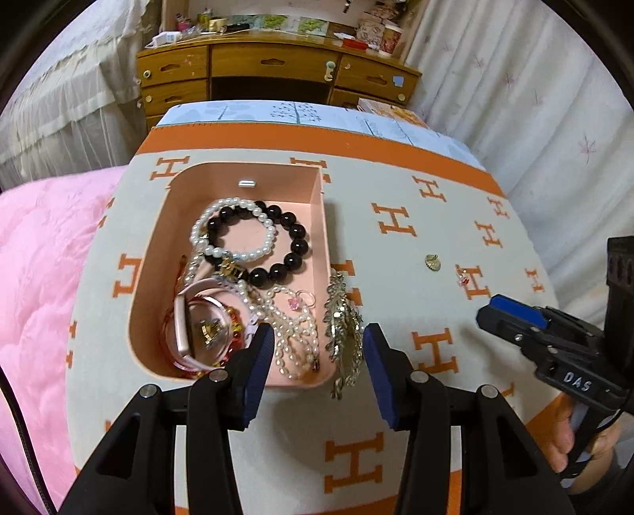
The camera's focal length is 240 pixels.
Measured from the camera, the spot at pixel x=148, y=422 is 5 cm away.
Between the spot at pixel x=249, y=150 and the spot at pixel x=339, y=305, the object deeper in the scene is the spot at pixel x=249, y=150.
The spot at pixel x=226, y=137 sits 29 cm from the camera.
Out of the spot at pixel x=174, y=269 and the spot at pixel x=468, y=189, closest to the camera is the spot at pixel x=174, y=269.
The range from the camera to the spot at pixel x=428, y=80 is 71 cm.
